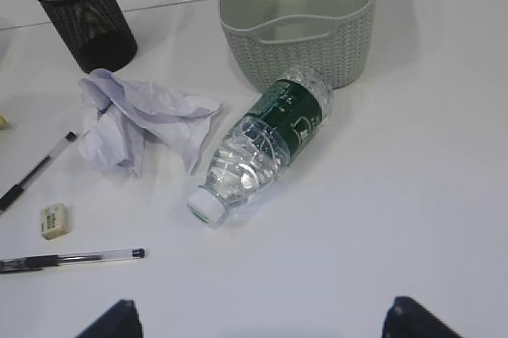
Query: From the wrist camera view, is the paper near 120,108 on the gripper's left side? Reply YES or NO.
Result: YES
Query: Describe the move, relative to the hand, that would put the fingertips at the basket near 274,36. [inches]
Result: 0.9 right; 1.6 up; 14.9 forward
Query: What's the spacing between the jaw tips and the bottle near 276,129? [inches] Digits only.
Result: 12.2
